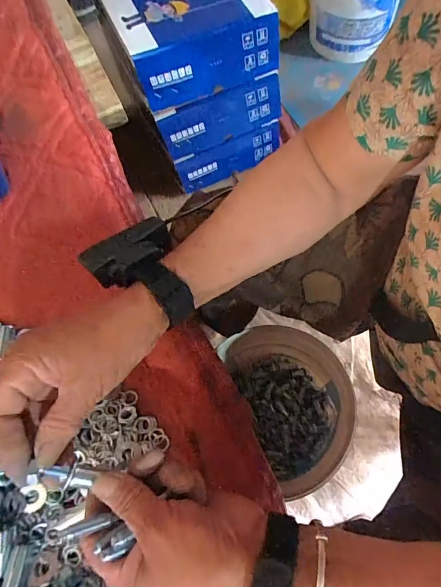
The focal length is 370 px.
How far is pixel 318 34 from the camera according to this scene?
105.8 centimetres

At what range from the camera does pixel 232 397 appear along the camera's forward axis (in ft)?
1.211

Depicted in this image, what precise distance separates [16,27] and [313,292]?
521 mm

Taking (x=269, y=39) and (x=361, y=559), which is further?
(x=269, y=39)

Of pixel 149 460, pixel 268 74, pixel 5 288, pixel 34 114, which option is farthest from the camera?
pixel 268 74

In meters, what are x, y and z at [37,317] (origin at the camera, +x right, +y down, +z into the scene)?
(-0.173, 0.022, 0.402)

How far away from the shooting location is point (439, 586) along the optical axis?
0.689 ft

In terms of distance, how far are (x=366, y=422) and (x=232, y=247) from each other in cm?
60.4

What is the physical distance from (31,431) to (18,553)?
109 mm

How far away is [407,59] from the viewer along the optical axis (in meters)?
0.227

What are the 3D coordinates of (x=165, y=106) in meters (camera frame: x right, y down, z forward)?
(-0.098, -0.378, 0.760)

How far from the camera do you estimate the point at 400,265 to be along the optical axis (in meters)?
0.390

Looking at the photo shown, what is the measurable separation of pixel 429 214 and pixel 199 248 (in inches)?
7.73

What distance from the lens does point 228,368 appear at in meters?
0.725

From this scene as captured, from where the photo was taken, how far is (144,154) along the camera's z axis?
34.51 inches

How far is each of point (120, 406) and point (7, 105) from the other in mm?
387

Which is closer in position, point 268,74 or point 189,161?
point 268,74

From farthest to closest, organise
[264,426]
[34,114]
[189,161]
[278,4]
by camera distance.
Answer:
[278,4]
[189,161]
[264,426]
[34,114]

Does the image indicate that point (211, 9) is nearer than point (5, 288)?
No

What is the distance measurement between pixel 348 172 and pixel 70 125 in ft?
1.126

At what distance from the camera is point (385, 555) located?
0.758 ft

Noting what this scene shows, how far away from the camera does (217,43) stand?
26.44 inches

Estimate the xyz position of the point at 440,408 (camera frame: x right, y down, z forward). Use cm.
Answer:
(23.7, 12.1, 35.6)
